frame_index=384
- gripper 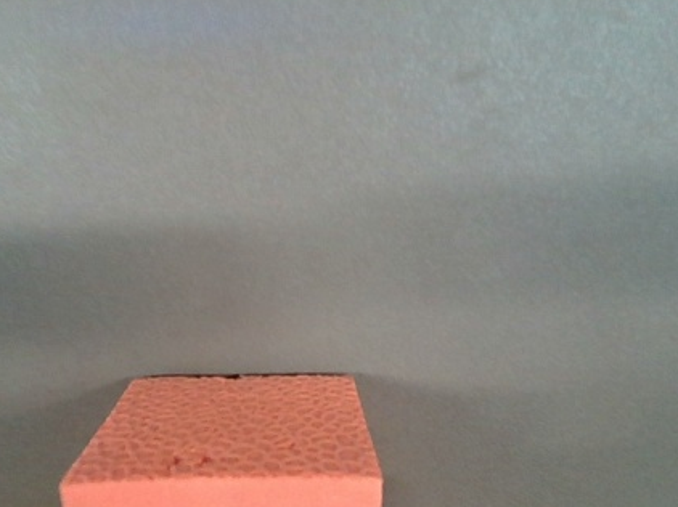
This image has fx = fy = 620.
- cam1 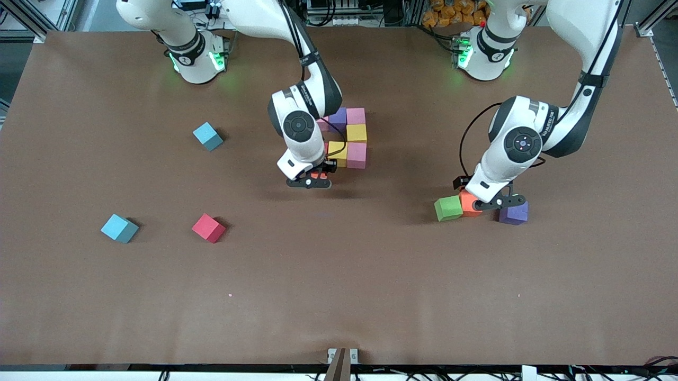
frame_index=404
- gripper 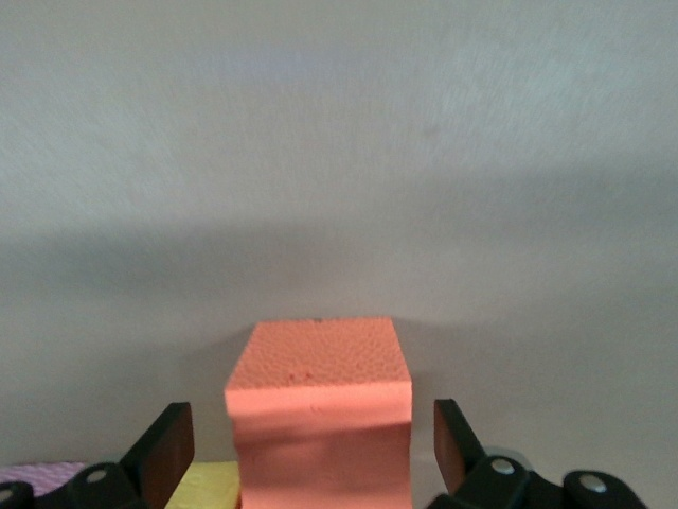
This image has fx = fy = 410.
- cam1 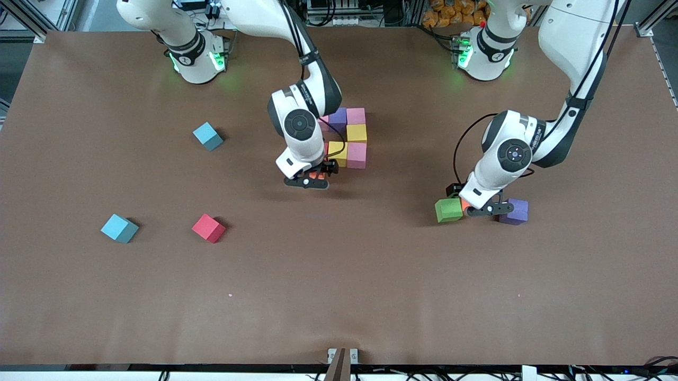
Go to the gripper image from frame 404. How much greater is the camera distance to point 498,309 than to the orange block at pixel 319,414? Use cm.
5.9

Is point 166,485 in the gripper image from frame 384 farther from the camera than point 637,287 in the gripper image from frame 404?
No

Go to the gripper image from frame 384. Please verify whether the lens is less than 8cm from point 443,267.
No

